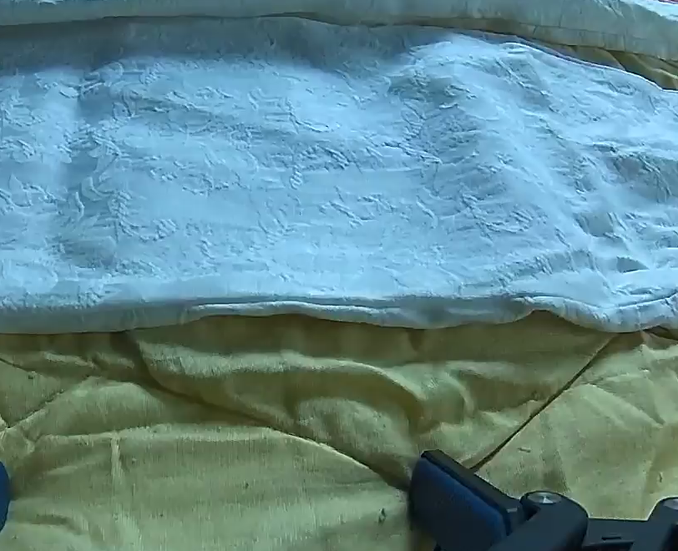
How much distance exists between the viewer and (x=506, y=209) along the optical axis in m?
0.184

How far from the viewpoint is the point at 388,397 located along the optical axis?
147mm

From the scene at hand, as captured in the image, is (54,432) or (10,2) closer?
(54,432)

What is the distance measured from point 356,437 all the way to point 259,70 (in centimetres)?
15.4

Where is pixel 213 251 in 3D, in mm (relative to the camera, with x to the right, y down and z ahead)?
(-34, -7, 167)

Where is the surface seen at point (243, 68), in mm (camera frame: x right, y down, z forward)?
(-35, -81, 236)

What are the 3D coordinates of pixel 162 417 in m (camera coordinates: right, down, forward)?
(-0.041, 0.034, 0.142)

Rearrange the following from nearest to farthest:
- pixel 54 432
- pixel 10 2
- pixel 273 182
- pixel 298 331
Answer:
pixel 54 432
pixel 298 331
pixel 273 182
pixel 10 2

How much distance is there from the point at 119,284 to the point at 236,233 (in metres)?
0.037

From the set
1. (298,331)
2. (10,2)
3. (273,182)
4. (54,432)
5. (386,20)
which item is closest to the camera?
(54,432)

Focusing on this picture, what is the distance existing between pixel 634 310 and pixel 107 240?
15.2 cm

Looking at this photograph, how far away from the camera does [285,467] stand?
0.141m

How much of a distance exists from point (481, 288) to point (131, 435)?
9.4cm

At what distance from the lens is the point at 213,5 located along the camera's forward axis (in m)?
0.248

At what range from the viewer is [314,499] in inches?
5.37

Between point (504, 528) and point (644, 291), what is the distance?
11.4cm

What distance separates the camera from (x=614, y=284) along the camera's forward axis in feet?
0.583

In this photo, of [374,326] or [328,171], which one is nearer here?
[374,326]

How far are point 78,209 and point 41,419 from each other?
0.226 feet

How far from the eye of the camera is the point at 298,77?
0.236 m

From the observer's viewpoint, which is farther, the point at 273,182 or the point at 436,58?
the point at 436,58

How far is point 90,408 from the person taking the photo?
137mm

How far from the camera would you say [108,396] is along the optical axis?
14.0 cm
